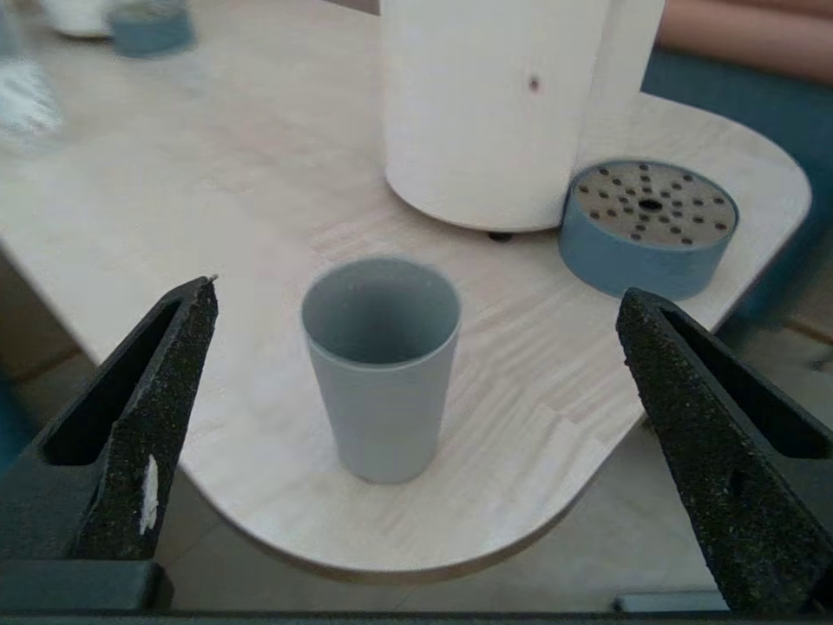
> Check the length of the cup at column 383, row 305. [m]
0.129 m
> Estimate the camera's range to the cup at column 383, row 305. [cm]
31.8 cm
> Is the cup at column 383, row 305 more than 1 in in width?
yes
